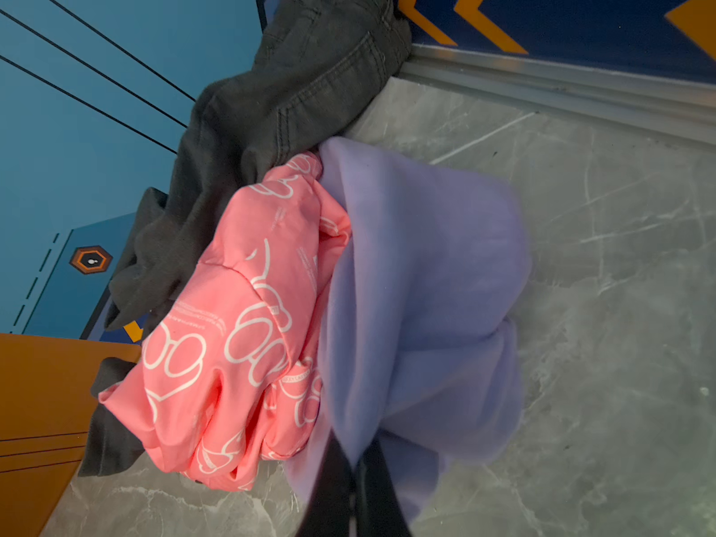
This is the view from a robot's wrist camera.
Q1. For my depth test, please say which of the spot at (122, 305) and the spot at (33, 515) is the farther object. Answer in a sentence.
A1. That would be the spot at (33, 515).

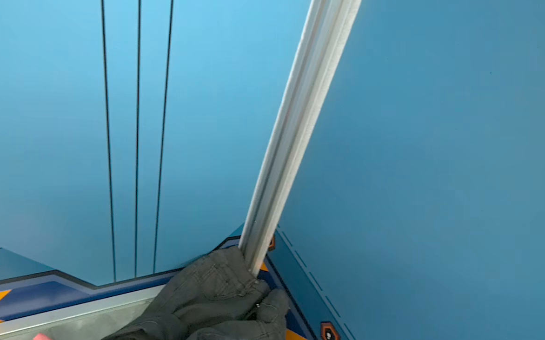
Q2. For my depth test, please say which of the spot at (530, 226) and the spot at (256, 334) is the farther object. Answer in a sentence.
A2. That would be the spot at (256, 334).

